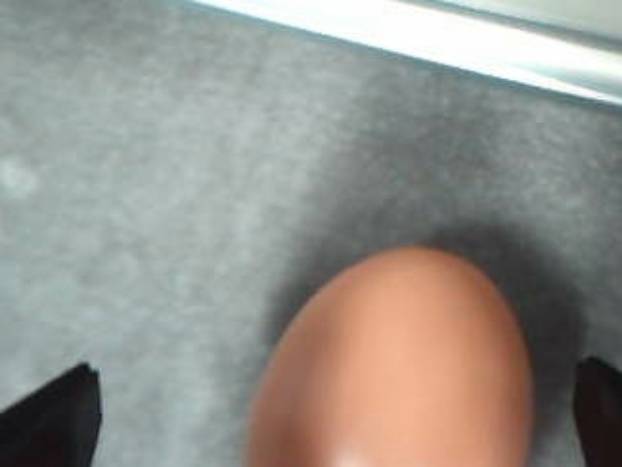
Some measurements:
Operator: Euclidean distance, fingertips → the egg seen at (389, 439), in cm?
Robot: 1.0 cm
